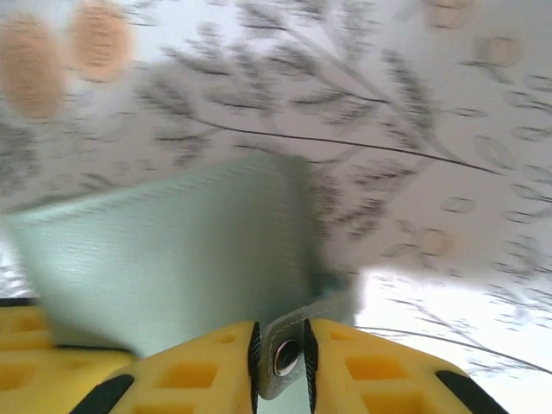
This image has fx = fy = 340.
- Which object lies further away from the lens, point (385, 360) or point (179, 103)?
- Measured from the camera, the farther of point (385, 360) and point (179, 103) is point (179, 103).
- Depth check: which is nearer the camera, point (374, 50) or point (128, 78)?
- Out of point (374, 50) and point (128, 78), closest to the camera is point (374, 50).
- How much more remote from the camera is point (33, 172) than point (437, 260)?
- The front-to-back separation from point (437, 260) back to point (33, 172) is 0.053 m.
- What's the distance to point (216, 308) from the camera position?
- The camera is separated from point (216, 308) by 0.099 m.
- what is distance between point (33, 172) and point (385, 360)
- The distance separating point (33, 172) and point (385, 360) is roughly 0.171 m.
